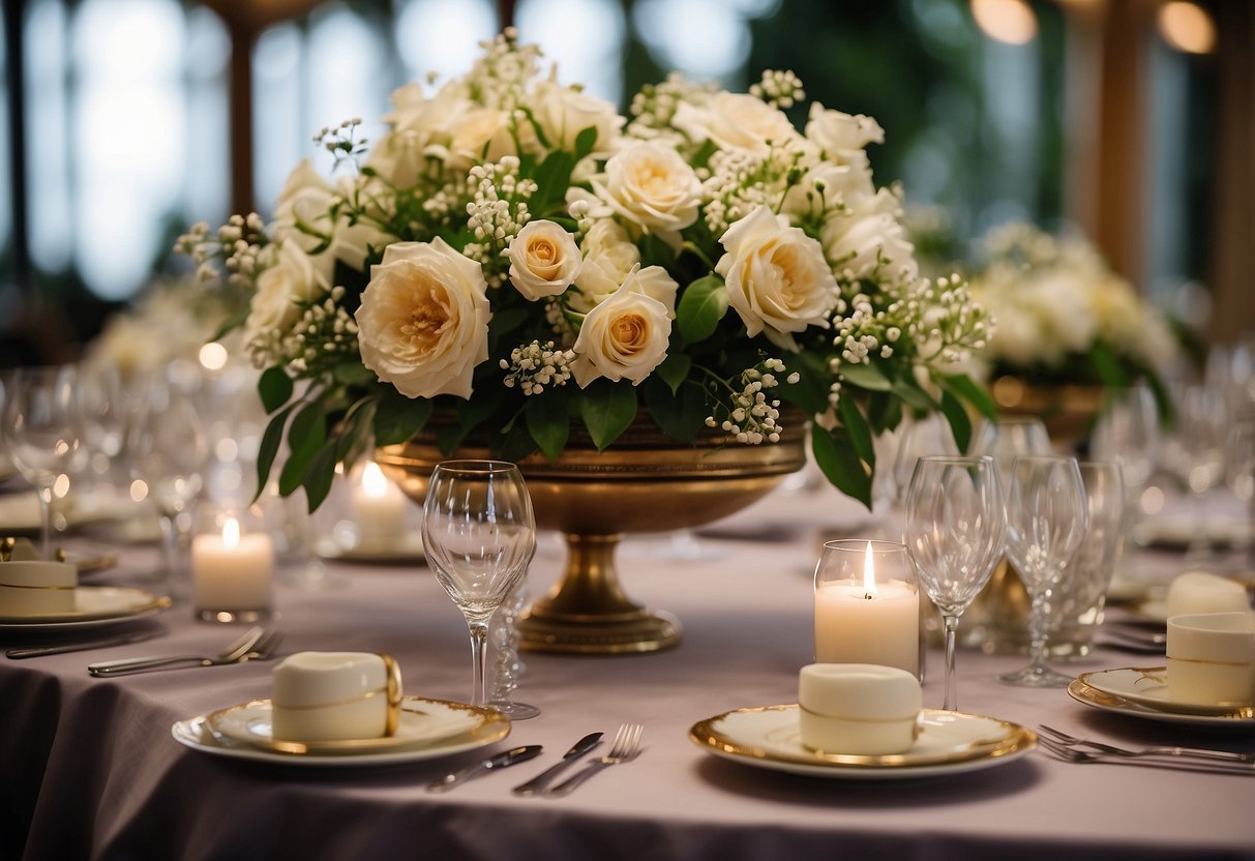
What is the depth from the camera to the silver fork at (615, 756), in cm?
124.7
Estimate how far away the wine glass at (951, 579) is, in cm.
141.6
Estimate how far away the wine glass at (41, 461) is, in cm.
202.7
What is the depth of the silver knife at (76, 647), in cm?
168.5
